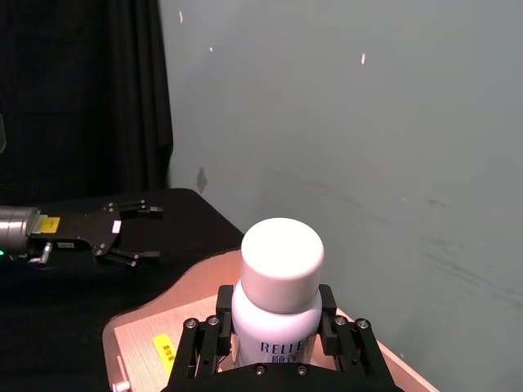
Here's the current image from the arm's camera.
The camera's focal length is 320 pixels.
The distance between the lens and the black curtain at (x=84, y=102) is 90.0 cm.
